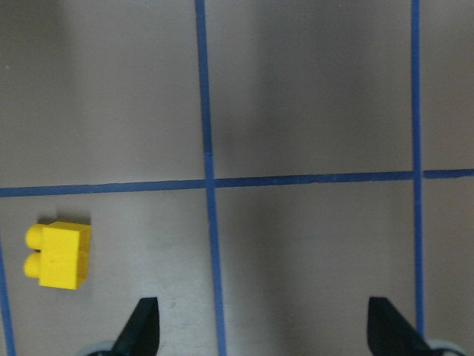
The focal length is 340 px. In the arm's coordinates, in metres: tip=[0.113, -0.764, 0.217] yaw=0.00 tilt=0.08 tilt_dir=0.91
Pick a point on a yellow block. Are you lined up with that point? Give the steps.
Yellow block: at (59, 254)
Going straight down, the gripper lands at: (242, 222)
Gap right in the image: about -0.189 m
Gap up in the image: about -0.024 m
Image right, in the arm's axes = (cos(yaw), sin(yaw)) = (cos(0.00), sin(0.00)) = (1.000, 0.000)
Image up, in the arm's axes = (-sin(yaw), cos(yaw)) = (0.000, 1.000)
Move = gap right * image right + gap up * image up = -0.189 * (1.000, 0.000) + (-0.024) * (0.000, 1.000) = (-0.189, -0.024) m
Target = tip + move = (0.113, -0.764) + (-0.189, -0.024) = (-0.076, -0.788) m
Distance to move = sqrt((-0.189)^2 + (-0.024)^2) = 0.191 m
Lined up (within 0.02 m)? 0.191 >= 0.02, so no
